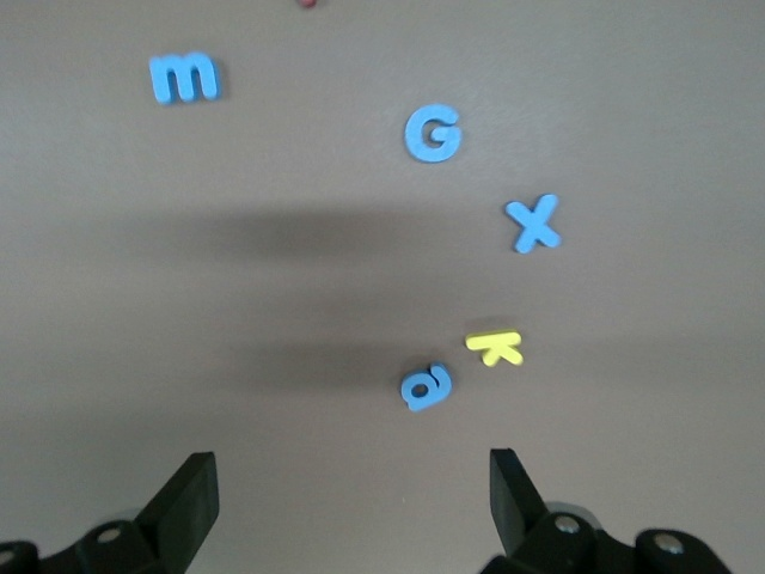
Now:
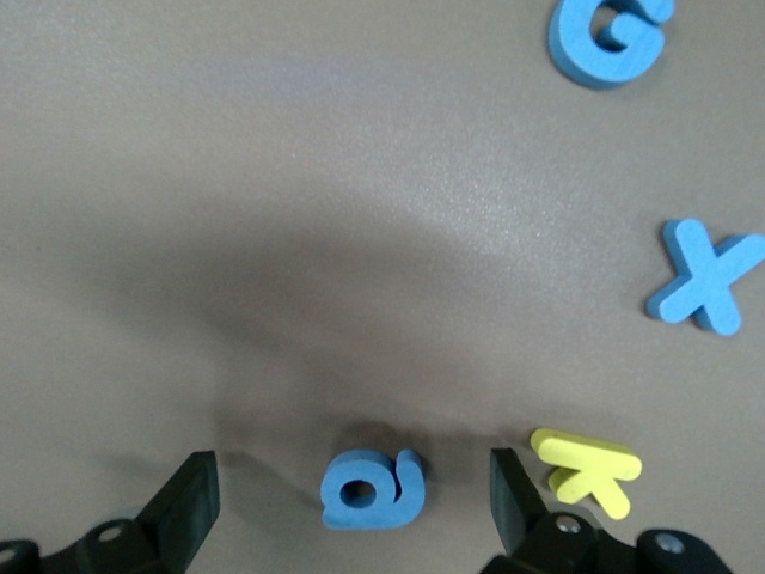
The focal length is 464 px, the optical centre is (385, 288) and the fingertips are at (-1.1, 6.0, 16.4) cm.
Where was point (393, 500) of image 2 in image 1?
[437, 387]
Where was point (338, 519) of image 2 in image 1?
[416, 405]
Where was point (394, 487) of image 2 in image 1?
[434, 381]
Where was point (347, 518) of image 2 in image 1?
[419, 403]
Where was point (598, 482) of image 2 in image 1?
[501, 350]
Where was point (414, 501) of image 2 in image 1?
[446, 384]
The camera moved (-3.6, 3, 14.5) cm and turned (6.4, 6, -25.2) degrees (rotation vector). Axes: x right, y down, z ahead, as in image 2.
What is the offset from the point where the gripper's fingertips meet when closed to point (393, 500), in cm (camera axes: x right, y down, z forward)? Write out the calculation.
In image 1: (437, 387)
Lens distortion: small
With the camera's turn undone = (437, 387) rotated by (-6.4, -6, 25.2) degrees = (331, 444)
Shift in x = 331 - 393 = -62 px
Pixels from centre = 331 - 385 = -54 px
Depth = (focal length * move right - pixels from centre * move ahead) / shift = (464 * (-3.6) - (-54) * 14.5) / (-62) = (-1670.4 - (-783)) / (-62) = -887.4 / (-62) = 14.3 cm
Right of the camera = (x - centre x) * depth / focal length = (393 - 385) * 14.3 / 464 = 0.2 cm
Down from the camera = (y - centre y) * depth / focal length = (500 - 288) * 14.3 / 464 = 6.5 cm
From the fingertips = (right, down, depth) - fingertips = (0.2, 6.5, 14.3) - (-1.1, 6.0, 16.4) = (1.3, 0.5, -2.1) cm
Would closing now pinch that exact spot? yes
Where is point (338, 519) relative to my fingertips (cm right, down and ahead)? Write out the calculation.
In image 1: (416, 405)
Lens distortion: small
With the camera's turn undone = (416, 405) rotated by (-6.4, -6, 25.2) degrees = (303, 452)
Shift in y = 452 - 519 = -67 px
Pixels from centre = 452 - 288 = 164 px
Depth = (focal length * move down - pixels from centre * move ahead) / shift = (464 * 3 - 164 * 14.5) / (-67) = (1392 - 2378) / (-67) = -986 / (-67) = 14.7 cm
Right of the camera = (x - centre x) * depth / focal length = (338 - 385) * 14.7 / 464 = -1.5 cm
Down from the camera = (y - centre y) * depth / focal length = (519 - 288) * 14.7 / 464 = 7.3 cm
From the fingertips = (right, down, depth) - fingertips = (-1.5, 7.3, 14.7) - (-1.1, 6.0, 16.4) = (-0.4, 1.3, -1.7) cm
Would closing now pinch that exact spot? maybe
